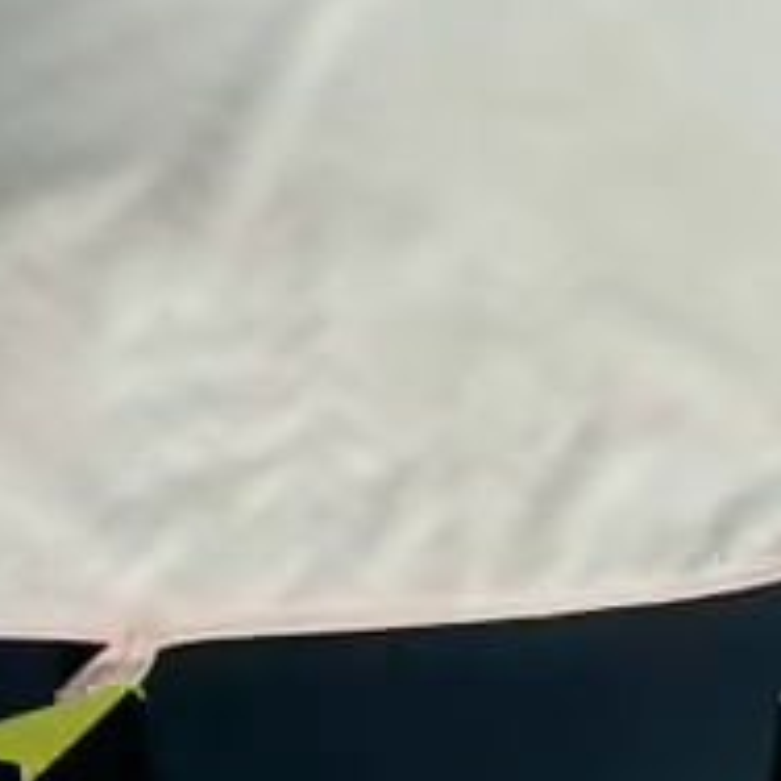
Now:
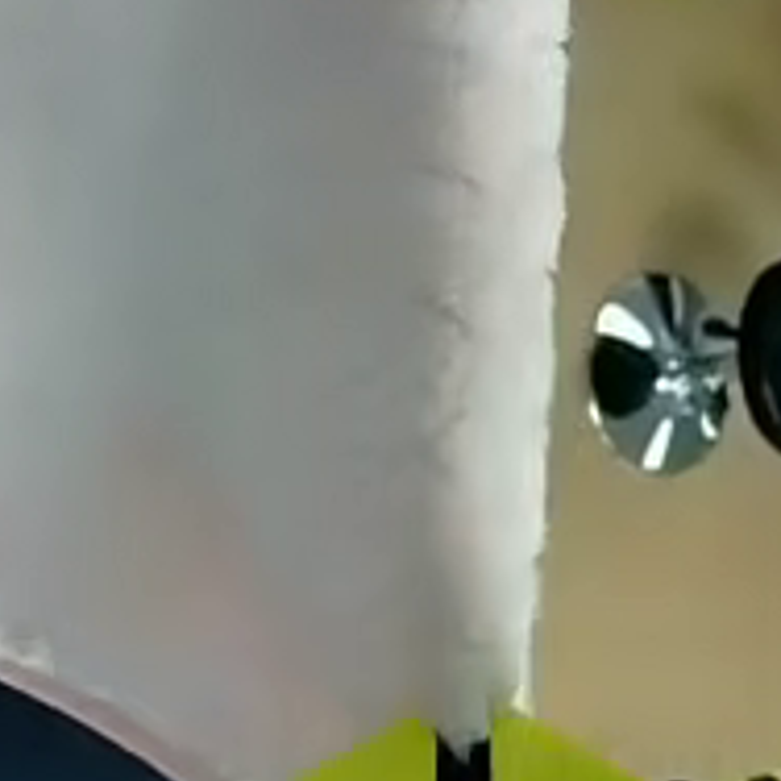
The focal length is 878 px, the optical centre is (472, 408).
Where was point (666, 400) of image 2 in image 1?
out of view
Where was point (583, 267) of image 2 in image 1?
out of view
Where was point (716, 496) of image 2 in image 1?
out of view
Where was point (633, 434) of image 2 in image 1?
out of view
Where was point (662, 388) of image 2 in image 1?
out of view
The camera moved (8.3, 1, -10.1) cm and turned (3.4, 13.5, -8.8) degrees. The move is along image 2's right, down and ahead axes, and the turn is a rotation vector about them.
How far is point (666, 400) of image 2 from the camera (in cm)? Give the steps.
Match in image 1: out of view, so can't triangulate
Depth: about 154.3 cm
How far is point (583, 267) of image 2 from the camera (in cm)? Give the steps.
Match in image 1: out of view, so can't triangulate
Depth: about 149.0 cm
